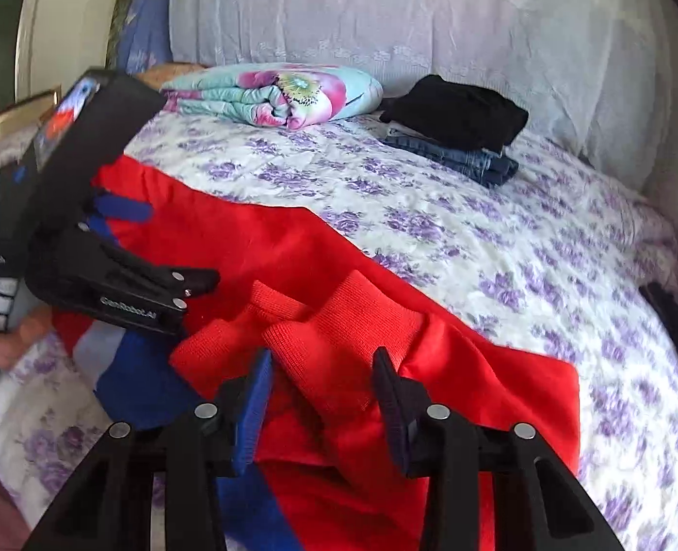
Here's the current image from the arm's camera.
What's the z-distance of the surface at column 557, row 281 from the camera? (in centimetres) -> 28.9 cm
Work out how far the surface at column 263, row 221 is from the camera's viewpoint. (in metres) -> 0.223 m
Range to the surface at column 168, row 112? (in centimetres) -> 53.4 cm
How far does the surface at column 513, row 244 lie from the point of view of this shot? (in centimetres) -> 32.7 cm
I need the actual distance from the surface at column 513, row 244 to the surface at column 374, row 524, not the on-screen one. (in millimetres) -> 344 mm
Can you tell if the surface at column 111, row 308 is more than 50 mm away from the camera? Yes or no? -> yes
